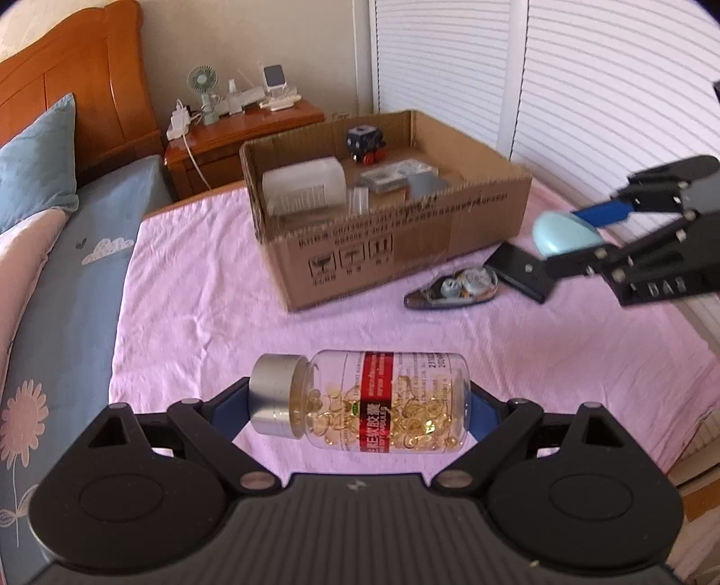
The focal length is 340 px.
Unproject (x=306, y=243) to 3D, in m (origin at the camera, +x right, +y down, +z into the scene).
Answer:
(-0.034, -0.040, 0.227)

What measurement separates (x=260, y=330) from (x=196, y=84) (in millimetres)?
971

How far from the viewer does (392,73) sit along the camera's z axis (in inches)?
39.37

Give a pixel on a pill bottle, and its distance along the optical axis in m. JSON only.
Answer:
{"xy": [383, 400], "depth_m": 0.119}

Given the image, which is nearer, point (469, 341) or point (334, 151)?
point (469, 341)

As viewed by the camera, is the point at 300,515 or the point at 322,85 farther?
the point at 322,85

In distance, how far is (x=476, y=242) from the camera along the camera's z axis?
295mm

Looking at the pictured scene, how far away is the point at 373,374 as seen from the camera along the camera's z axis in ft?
0.411

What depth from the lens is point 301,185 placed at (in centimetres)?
31.2

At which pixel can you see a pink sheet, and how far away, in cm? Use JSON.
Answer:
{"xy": [189, 288], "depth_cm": 30.3}

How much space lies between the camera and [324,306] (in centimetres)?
27.5

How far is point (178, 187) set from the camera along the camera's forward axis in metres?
0.814

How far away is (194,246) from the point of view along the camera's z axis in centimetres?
34.7

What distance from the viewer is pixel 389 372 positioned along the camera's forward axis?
12.6cm

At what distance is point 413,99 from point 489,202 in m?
0.917

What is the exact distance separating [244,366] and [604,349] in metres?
0.295

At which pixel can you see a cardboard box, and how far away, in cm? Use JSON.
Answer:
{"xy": [405, 252], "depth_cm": 27.0}

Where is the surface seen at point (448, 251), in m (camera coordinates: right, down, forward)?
(0.083, -0.045, 0.290)

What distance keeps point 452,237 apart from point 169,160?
0.813 m

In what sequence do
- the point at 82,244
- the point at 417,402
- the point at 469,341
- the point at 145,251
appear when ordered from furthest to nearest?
1. the point at 82,244
2. the point at 145,251
3. the point at 469,341
4. the point at 417,402
